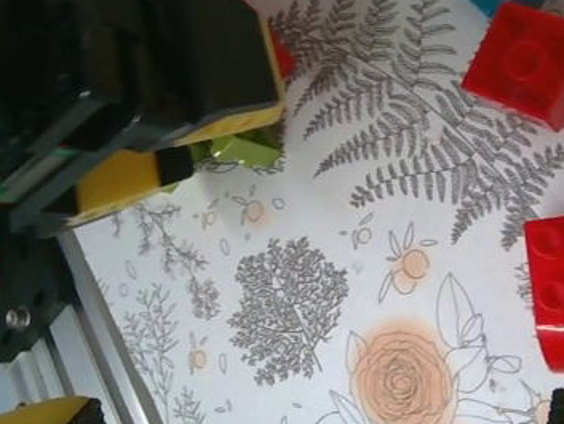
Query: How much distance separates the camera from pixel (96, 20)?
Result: 16.1 centimeters
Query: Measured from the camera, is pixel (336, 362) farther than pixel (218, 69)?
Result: yes
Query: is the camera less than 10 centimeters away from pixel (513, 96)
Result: no
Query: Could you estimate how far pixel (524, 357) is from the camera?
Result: 20.4 centimeters
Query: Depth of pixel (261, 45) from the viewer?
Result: 21.0 centimeters
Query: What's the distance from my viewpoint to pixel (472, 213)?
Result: 22.0 centimeters
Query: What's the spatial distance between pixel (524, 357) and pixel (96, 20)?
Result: 16.6 centimeters
